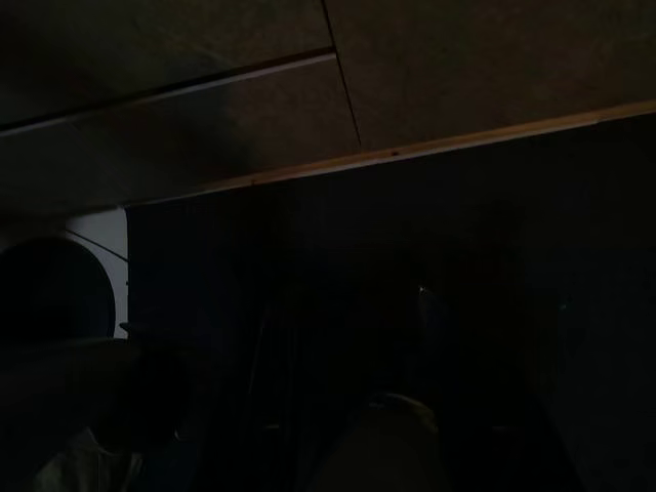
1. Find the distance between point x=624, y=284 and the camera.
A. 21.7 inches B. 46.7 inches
A
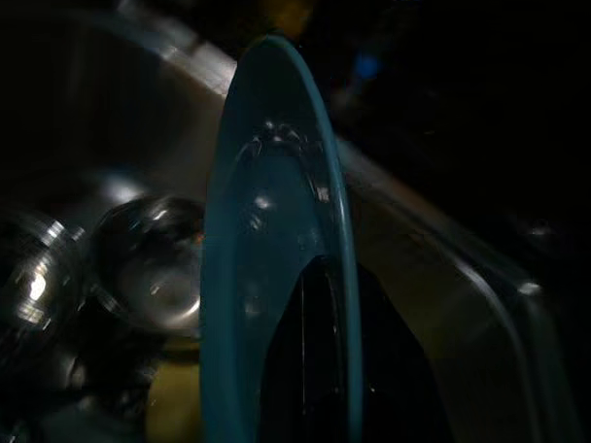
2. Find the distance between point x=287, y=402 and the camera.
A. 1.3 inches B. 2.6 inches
B
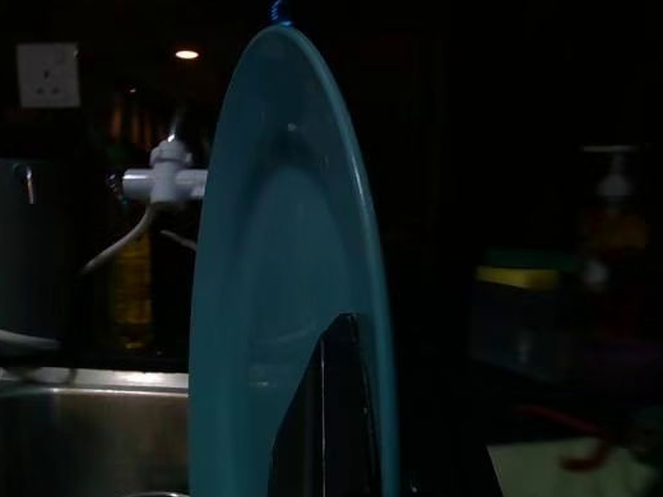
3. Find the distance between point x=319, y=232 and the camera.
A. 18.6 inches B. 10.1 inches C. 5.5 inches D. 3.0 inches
C
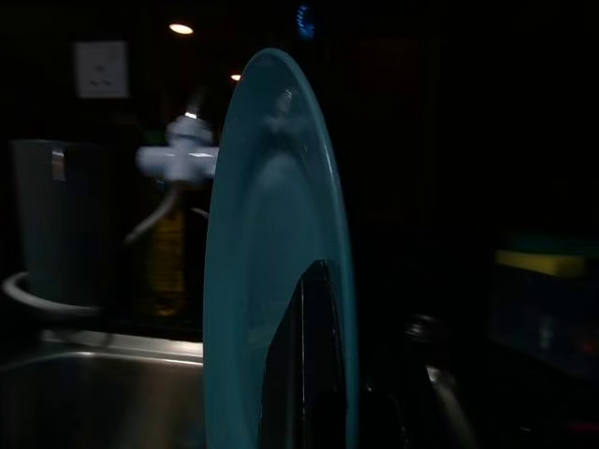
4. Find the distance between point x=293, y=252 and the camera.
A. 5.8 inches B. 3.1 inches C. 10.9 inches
A
